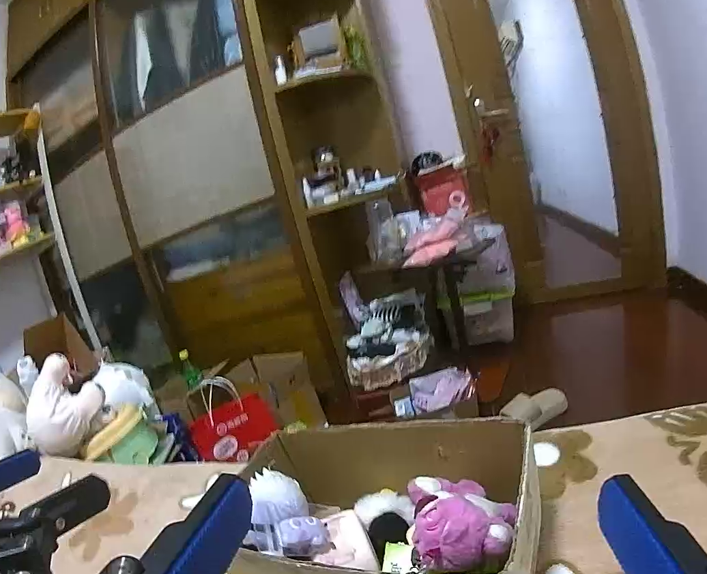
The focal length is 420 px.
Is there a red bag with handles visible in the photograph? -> Yes, there is.
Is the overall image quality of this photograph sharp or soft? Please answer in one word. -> Soft
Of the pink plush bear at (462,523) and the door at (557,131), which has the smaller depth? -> pink plush bear
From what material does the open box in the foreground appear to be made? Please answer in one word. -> Cardboard
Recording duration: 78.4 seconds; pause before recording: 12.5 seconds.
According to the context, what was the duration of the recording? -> The recording lasted 78.4 seconds.
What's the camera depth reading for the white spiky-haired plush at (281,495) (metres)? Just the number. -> 0.31
